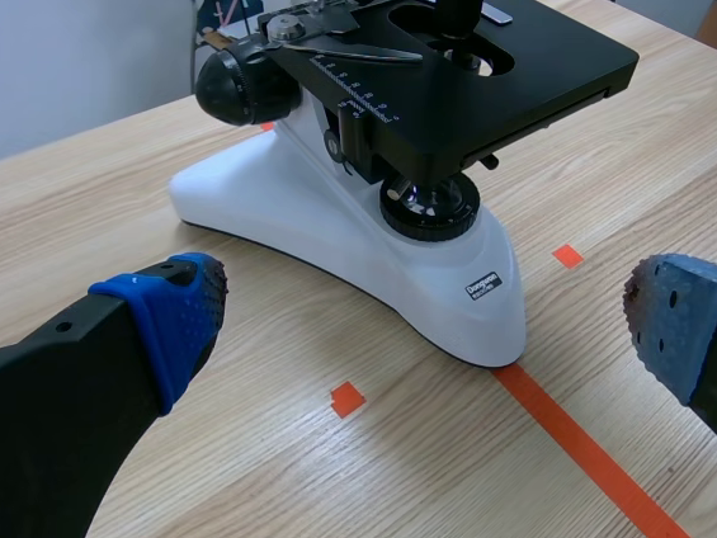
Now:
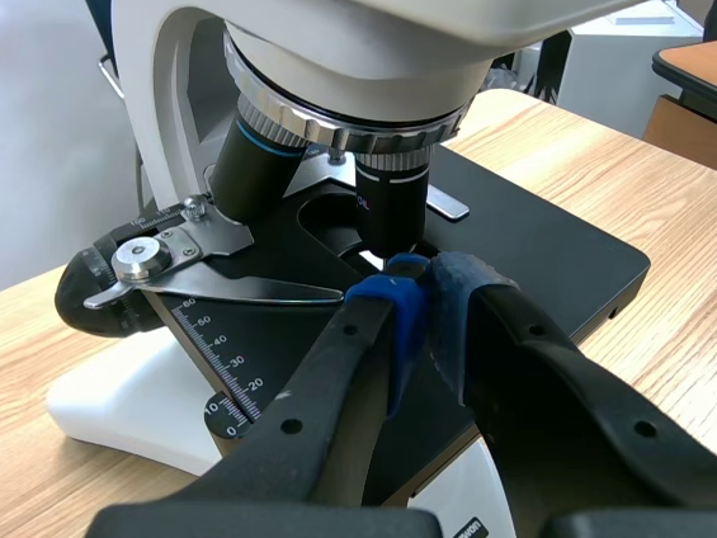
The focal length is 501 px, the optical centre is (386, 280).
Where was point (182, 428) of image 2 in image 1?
[275, 207]
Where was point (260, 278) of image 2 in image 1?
[367, 45]
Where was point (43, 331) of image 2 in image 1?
[151, 153]
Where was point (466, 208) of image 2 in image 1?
[510, 18]
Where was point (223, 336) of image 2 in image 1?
[345, 73]
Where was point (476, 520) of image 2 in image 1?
[494, 273]
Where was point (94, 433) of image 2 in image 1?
[206, 215]
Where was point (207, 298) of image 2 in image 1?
[332, 55]
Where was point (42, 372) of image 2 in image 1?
[153, 181]
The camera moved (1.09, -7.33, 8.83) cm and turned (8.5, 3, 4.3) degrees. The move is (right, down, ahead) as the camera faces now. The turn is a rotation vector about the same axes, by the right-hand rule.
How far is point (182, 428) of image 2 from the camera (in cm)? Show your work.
Match in image 1: (275, 207)
Lens distortion: small
Without the rotation = (275, 207) rotated by (-8.5, -3, -4.3) degrees = (246, 291)
Parallax in y = 291 − 428 = -137 px
Pixels from centre = 291 − 280 = 11 px
Depth = (focal length × move down − pixels from centre × move ahead) / parallax = (501 × (-7.33) − 11 × 8.83) / (-137) = (-3672.33 − 97.13) / (-137) = -3769.46 / (-137) = 27.5 cm
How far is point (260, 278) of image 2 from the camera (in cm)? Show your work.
Match in image 1: (367, 45)
Lens distortion: small
Without the rotation = (367, 45) rotated by (-8.5, -3, -4.3) degrees = (328, 132)
Parallax in y = 132 − 278 = -146 px
Pixels from centre = 132 − 280 = -148 px
Depth = (focal length × move down − pixels from centre × move ahead) / parallax = (501 × (-7.33) − (-148) × 8.83) / (-146) = (-3672.33 − (-1306.84)) / (-146) = -2365.49 / (-146) = 16.2 cm
